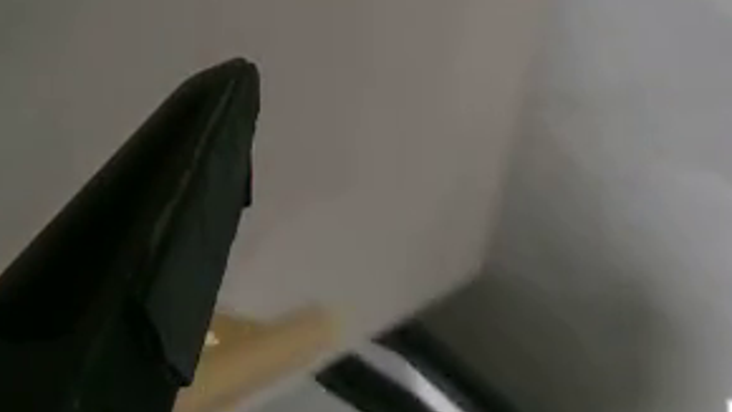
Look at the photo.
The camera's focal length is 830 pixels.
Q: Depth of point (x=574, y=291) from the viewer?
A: Estimated at 76.8 cm.
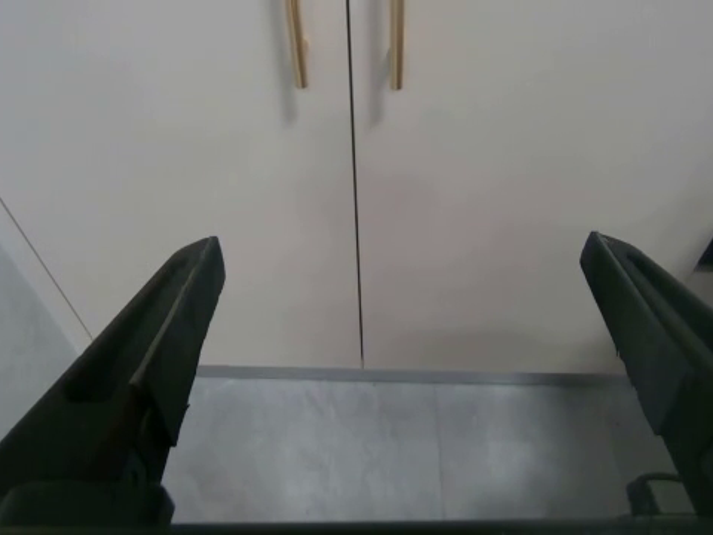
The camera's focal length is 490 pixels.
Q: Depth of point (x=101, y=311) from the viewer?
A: Estimated at 66.6 cm.
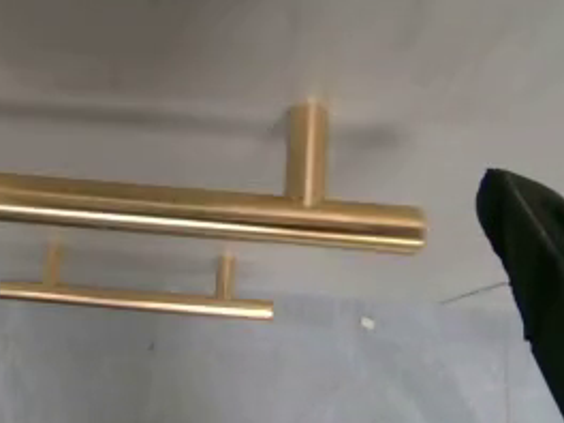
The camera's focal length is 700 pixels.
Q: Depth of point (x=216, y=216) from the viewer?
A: Estimated at 18.8 cm.
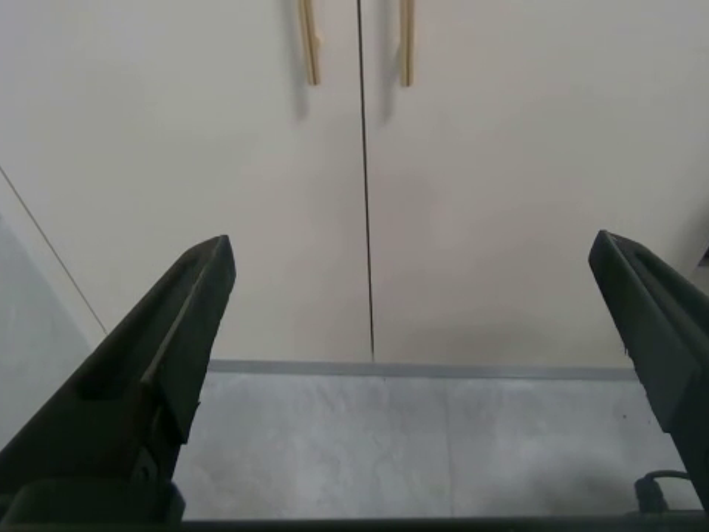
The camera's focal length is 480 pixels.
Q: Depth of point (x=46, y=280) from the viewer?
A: Estimated at 65.9 cm.
